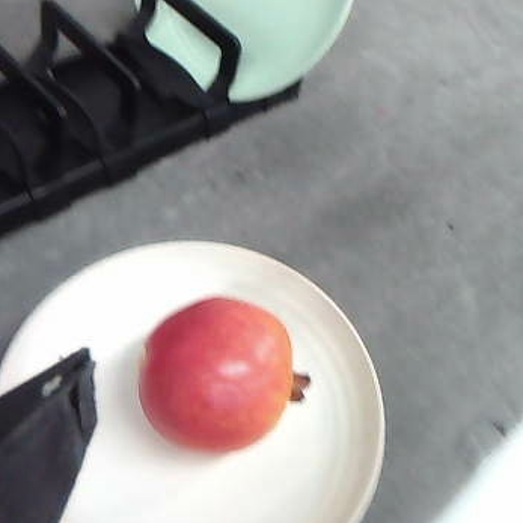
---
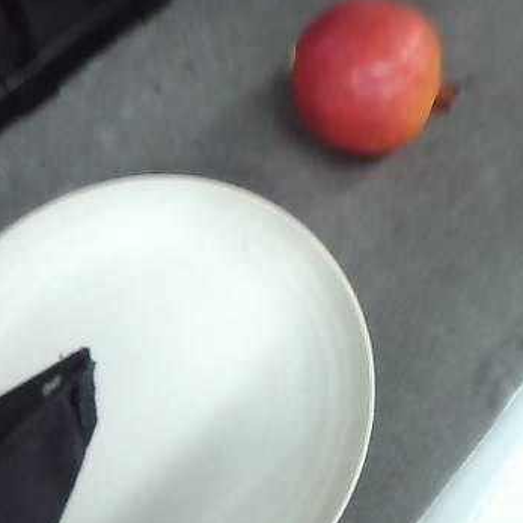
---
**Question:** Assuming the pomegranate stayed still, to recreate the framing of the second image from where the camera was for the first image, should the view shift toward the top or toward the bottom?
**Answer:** Toward the bottom.

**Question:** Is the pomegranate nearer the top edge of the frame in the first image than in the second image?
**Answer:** No.

